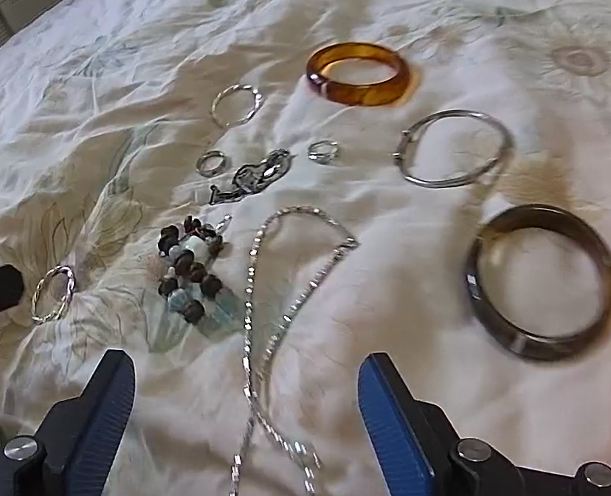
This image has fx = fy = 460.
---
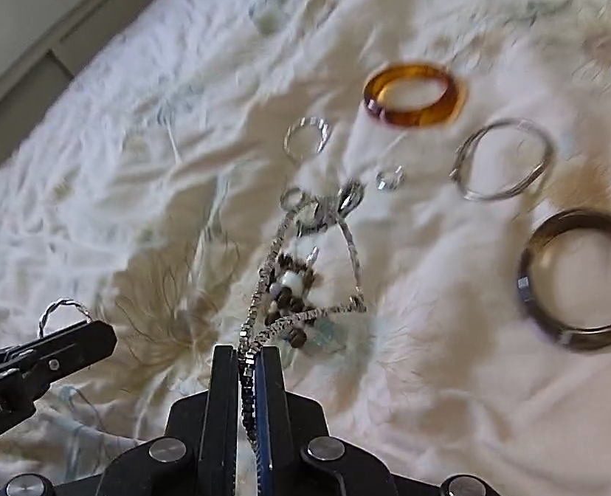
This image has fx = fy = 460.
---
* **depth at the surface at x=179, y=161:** 40.6 cm
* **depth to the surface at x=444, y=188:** 28.2 cm
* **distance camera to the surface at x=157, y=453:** 7.5 cm
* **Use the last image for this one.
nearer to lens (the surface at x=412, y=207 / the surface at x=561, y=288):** The surface at x=561, y=288
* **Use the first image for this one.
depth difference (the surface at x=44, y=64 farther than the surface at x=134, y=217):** 25.6 cm
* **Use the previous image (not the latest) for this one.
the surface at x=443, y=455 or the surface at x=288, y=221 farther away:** The surface at x=288, y=221
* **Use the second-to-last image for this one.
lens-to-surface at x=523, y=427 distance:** 15.0 cm
